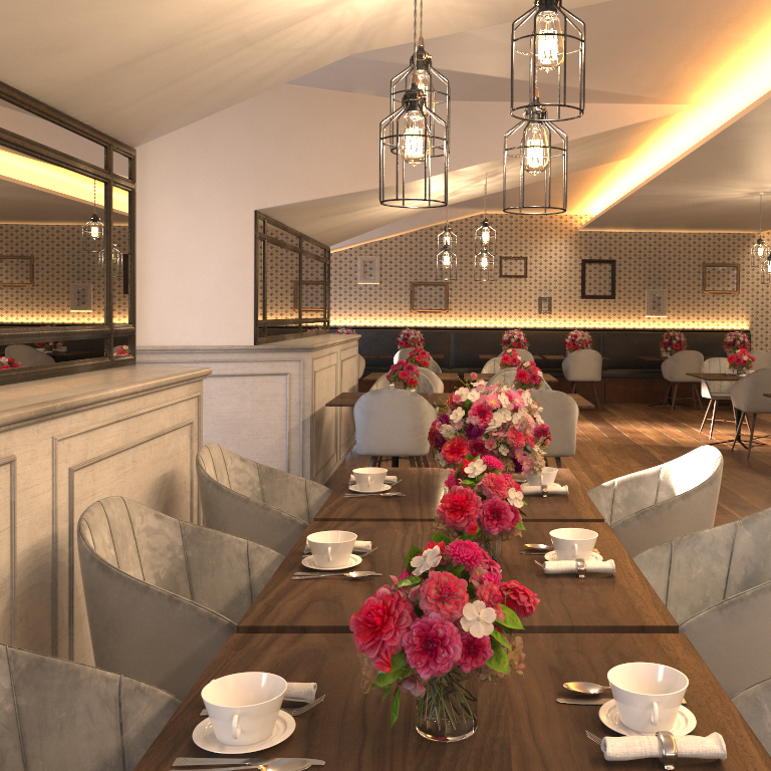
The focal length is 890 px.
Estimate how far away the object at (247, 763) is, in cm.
124.4
